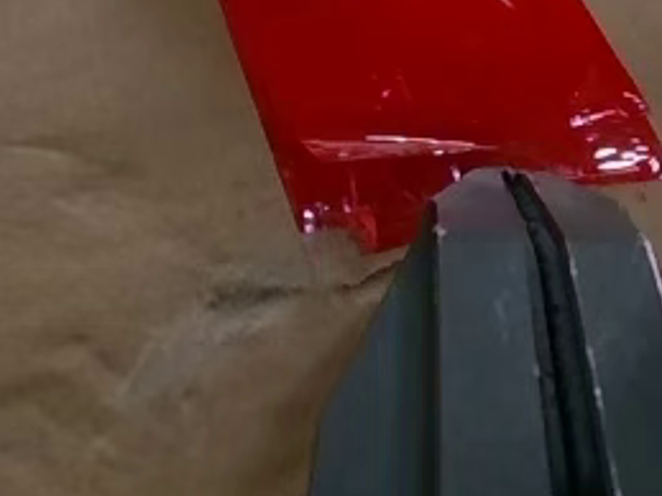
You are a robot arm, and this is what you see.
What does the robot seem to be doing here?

It seems to be working at the end of a red strip of tape, maybe to peel it or press it down.

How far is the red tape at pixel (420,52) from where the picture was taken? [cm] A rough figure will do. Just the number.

12

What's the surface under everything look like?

It's a brown, creased surface that looks like paper or cardboard, with a dark crack or tear in it.

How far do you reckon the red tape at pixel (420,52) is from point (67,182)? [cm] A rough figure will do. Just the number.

4

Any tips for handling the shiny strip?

Grip the loose end, pull gently

